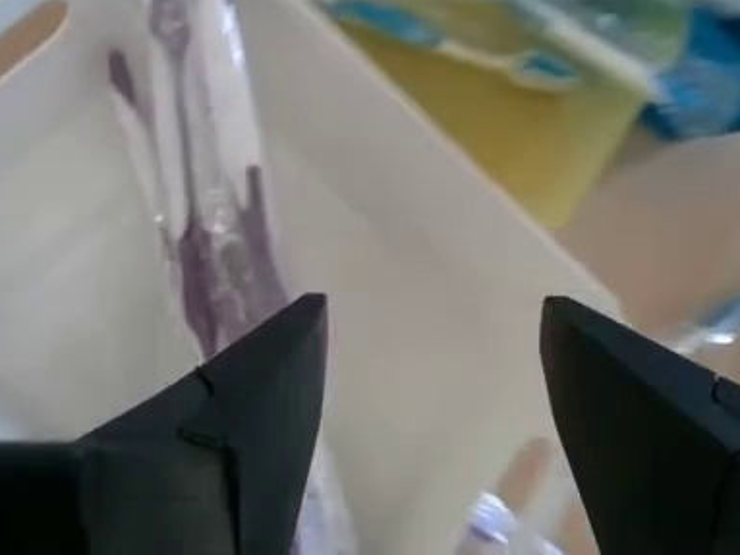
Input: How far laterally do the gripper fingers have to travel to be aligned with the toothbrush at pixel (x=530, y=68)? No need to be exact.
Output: right by 6 centimetres
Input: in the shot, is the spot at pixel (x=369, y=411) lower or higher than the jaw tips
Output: lower
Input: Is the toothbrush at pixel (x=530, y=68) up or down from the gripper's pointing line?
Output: up
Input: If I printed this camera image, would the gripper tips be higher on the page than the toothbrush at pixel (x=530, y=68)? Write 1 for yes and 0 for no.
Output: 0
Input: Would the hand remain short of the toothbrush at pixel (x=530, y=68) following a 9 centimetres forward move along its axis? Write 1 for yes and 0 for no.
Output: 1
